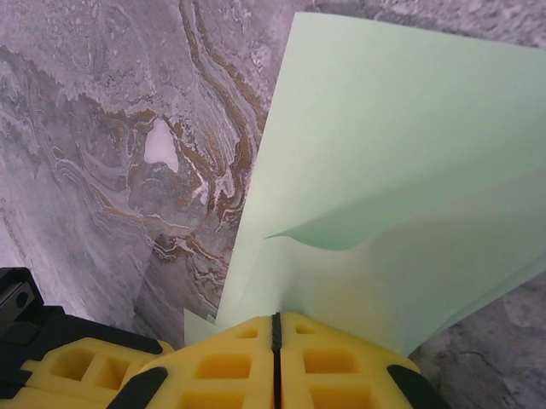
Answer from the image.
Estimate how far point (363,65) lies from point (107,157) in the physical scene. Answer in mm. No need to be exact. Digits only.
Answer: 121
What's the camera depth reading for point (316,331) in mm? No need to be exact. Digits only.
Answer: 78
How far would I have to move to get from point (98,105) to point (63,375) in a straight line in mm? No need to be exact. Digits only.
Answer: 109
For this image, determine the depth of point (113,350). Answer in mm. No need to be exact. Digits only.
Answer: 110
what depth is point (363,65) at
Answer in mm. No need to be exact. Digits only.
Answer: 72
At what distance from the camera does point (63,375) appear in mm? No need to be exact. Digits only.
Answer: 102
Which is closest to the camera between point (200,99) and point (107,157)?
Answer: point (200,99)
